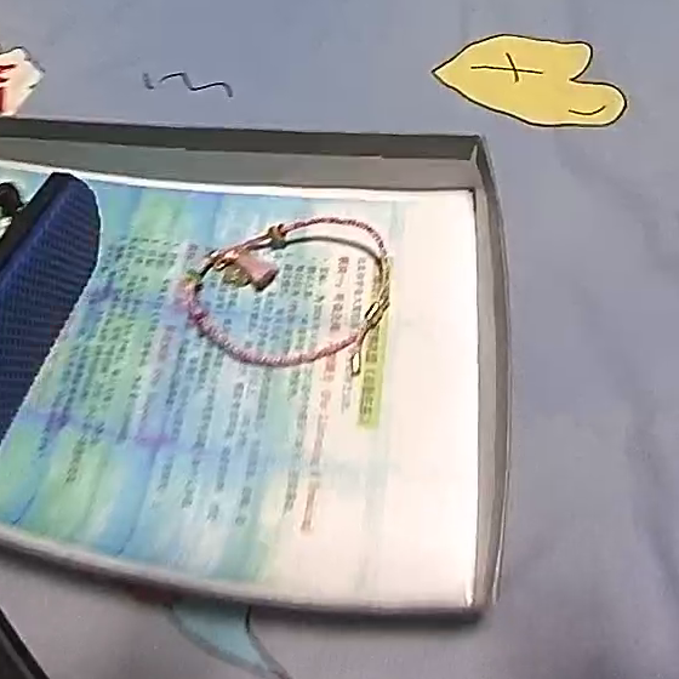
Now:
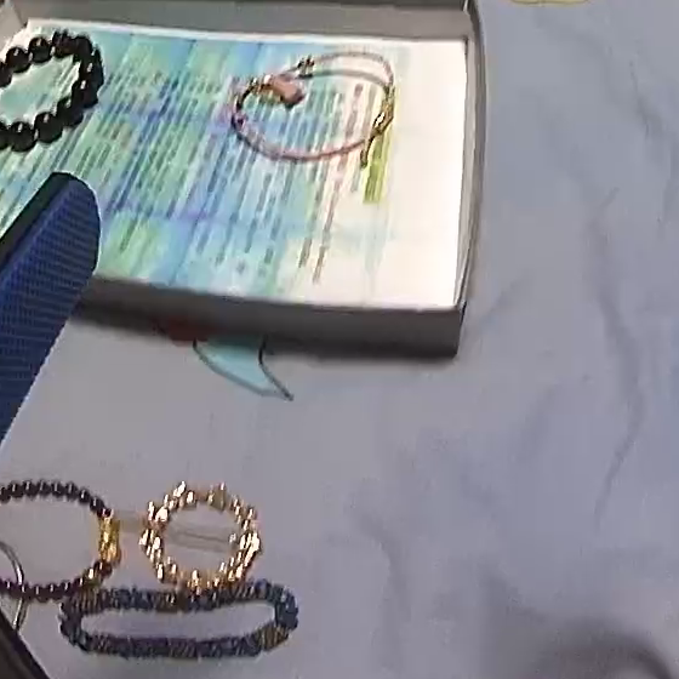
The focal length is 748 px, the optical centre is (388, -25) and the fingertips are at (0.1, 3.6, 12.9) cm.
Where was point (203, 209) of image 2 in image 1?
[162, 429]
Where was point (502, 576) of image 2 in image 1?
out of view
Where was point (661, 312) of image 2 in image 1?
out of view
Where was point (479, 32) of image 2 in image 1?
[490, 184]
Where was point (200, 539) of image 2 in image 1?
out of view
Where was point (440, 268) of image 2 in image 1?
[459, 519]
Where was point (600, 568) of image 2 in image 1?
out of view
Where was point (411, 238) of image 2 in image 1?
[420, 474]
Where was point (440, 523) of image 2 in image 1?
out of view
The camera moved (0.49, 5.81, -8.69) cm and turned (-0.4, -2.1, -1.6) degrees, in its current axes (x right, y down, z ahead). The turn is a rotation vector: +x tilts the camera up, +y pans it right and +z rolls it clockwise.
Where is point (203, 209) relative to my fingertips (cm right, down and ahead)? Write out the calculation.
In image 1: (162, 429)
Lens distortion: too large to triangulate
Depth by eye ≈ 32.0 cm
Right of the camera ≈ -8.4 cm
Down from the camera ≈ 10.6 cm
From the fingertips = (right, down, depth) - fingertips = (-8.4, 10.6, 32.0) - (0.1, 3.6, 12.9) = (-8.5, 7.0, 19.1) cm
Between the fingers? no
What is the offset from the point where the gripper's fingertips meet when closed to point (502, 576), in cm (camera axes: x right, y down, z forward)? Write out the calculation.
In image 1: out of view, so can't triangulate
Depth by eye ≈ 17.5 cm
Right of the camera ≈ 3.6 cm
Down from the camera ≈ 18.7 cm
From the fingertips = (right, down, depth) - fingertips = (3.6, 18.7, 17.5) - (0.1, 3.6, 12.9) = (3.5, 15.1, 4.6) cm
Between the fingers? no
